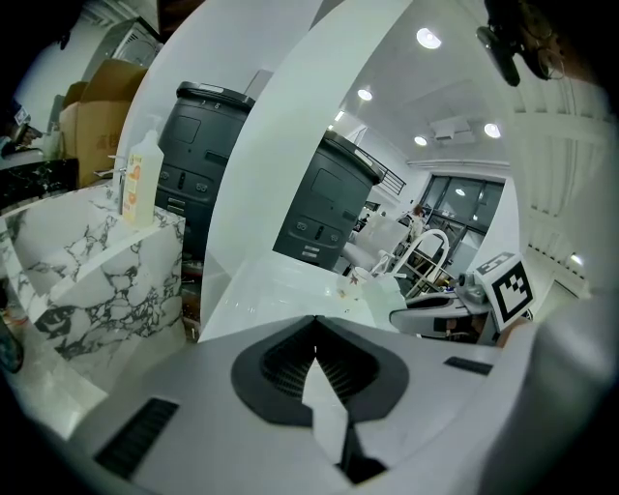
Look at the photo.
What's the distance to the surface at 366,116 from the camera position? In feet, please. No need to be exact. about 14 ft
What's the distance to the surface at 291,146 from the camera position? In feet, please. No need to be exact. about 1 ft
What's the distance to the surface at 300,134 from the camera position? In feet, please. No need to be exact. about 1 ft
